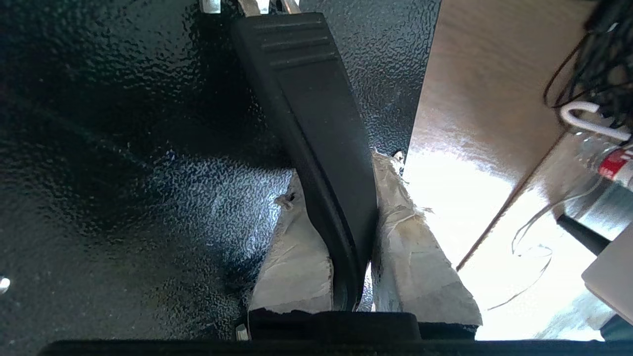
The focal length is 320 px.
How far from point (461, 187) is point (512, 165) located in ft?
0.472

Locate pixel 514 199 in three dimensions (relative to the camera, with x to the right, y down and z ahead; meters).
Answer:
(0.479, 0.047, 0.768)

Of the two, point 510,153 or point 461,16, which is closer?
point 461,16

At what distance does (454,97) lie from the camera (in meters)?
0.531

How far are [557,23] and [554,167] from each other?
36.4cm

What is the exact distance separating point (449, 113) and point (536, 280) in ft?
2.922

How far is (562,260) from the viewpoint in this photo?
42.58 inches

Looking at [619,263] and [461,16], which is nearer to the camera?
[461,16]

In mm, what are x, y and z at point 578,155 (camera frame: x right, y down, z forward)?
(624, -59, 750)

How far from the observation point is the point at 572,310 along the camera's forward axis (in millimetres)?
1467

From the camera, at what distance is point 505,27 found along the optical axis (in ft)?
1.651

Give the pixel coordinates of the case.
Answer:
(123, 149)

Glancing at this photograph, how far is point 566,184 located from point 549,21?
48.8 centimetres

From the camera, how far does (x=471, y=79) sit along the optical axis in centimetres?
52.8

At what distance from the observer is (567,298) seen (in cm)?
134.3

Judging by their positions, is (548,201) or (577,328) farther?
(577,328)

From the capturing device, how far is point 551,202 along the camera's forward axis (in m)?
0.850

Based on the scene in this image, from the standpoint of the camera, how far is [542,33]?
543 millimetres
